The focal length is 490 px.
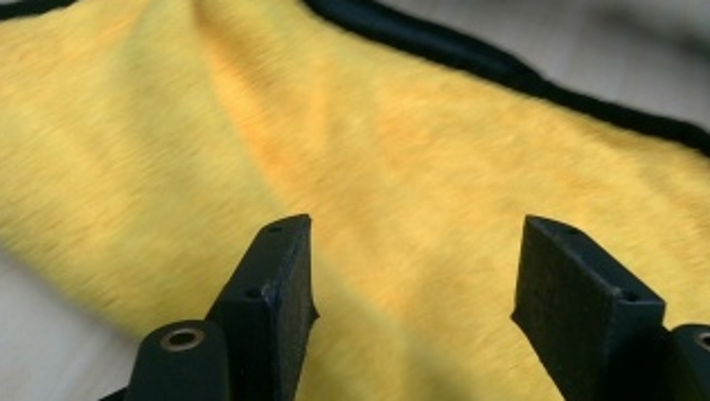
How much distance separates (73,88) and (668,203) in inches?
9.15

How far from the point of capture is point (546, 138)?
0.660ft

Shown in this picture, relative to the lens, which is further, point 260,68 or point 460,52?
point 460,52

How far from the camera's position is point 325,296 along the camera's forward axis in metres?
0.140

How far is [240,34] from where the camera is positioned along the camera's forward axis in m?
0.208

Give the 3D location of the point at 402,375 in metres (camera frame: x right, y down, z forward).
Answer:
(0.013, 0.048, 0.132)

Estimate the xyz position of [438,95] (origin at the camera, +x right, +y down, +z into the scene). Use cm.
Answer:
(3.6, -4.4, 20.9)

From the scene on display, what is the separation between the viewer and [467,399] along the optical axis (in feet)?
0.427

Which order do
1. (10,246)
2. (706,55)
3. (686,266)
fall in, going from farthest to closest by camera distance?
(706,55)
(686,266)
(10,246)

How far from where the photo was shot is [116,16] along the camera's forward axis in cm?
20.9

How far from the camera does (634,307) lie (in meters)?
0.068

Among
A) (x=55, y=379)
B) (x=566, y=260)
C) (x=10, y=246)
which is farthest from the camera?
(x=10, y=246)

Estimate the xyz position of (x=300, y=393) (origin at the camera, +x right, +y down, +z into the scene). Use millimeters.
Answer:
(-14, 48, 121)

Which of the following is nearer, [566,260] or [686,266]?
[566,260]

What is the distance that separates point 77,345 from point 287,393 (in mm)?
84

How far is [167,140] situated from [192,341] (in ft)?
0.384

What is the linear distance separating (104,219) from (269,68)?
0.088 m

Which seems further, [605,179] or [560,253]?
[605,179]

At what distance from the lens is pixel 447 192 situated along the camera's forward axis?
6.96 inches

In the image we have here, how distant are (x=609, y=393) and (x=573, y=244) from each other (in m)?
0.026

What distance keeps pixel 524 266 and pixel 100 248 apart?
118 mm

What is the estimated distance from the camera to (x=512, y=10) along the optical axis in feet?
0.872

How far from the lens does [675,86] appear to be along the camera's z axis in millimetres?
244
